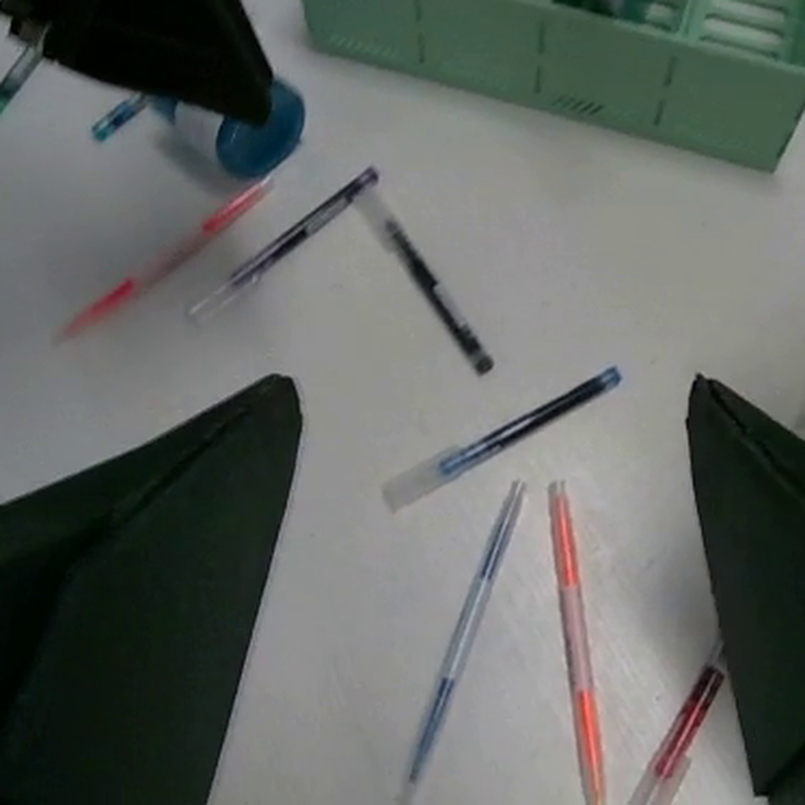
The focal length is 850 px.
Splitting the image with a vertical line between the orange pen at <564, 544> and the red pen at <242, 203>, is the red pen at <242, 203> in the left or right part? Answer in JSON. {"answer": "left"}
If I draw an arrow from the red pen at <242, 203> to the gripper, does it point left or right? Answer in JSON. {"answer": "right"}
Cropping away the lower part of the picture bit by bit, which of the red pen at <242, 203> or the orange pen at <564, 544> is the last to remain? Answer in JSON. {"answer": "the red pen"}
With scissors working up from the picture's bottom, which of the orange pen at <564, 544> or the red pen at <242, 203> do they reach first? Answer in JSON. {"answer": "the orange pen"}
